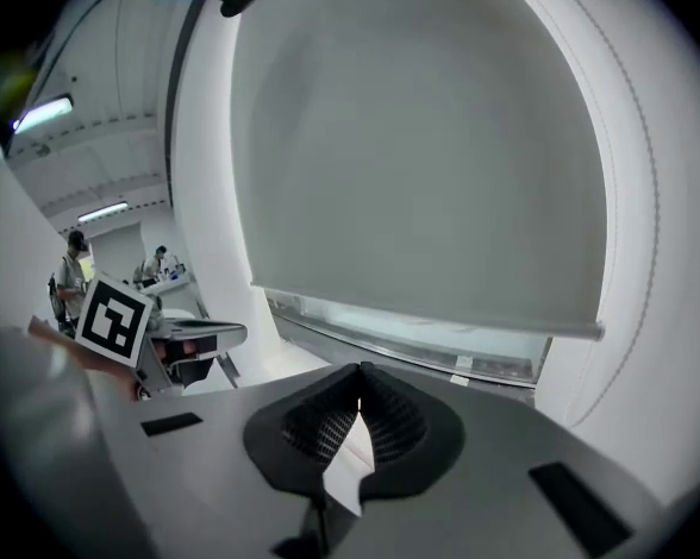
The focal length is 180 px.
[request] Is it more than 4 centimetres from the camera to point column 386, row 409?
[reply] yep
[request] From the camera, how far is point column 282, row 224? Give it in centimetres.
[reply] Depth: 36.4 centimetres.
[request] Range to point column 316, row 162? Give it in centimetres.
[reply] It's 24.7 centimetres away.
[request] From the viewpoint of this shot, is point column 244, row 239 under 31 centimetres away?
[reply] nope
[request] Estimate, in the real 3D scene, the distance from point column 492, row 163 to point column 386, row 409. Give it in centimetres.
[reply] Roughly 20.3 centimetres in a straight line.
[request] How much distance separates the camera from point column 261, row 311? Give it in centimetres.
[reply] Maybe 65.8 centimetres.
